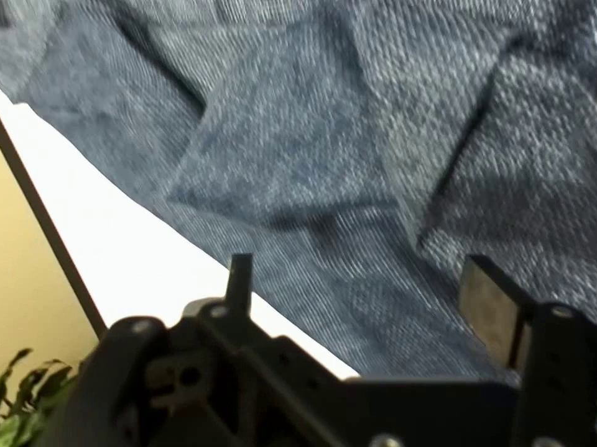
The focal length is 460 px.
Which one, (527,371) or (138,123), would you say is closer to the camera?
(527,371)

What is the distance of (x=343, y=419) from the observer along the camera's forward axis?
2.93 inches

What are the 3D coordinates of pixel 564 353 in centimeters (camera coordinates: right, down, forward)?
(5.5, 2.7, 9.9)

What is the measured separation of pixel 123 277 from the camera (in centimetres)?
58.2

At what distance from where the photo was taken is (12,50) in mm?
489

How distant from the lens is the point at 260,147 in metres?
0.291

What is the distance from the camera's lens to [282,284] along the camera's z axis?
1.246 feet

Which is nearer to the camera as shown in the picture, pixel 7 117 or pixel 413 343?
pixel 413 343

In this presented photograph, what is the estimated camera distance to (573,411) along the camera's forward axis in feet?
0.261

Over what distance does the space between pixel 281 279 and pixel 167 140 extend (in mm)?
144

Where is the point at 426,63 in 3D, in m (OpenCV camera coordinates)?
(0.061, -0.077, 0.225)

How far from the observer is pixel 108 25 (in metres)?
0.334

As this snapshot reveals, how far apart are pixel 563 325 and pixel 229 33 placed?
265mm

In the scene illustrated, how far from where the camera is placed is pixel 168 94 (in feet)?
1.113

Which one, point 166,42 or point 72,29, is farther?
point 72,29

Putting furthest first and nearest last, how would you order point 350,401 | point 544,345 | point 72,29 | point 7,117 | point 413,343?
point 7,117 > point 72,29 > point 413,343 > point 544,345 > point 350,401

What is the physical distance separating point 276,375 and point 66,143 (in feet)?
1.769

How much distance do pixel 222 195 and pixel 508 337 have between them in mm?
215

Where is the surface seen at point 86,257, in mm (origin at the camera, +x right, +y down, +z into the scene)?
(-301, 49, 628)

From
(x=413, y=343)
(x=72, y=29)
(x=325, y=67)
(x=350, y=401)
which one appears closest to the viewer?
(x=350, y=401)

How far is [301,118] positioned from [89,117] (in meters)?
0.264

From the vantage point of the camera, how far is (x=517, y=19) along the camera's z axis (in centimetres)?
20.5
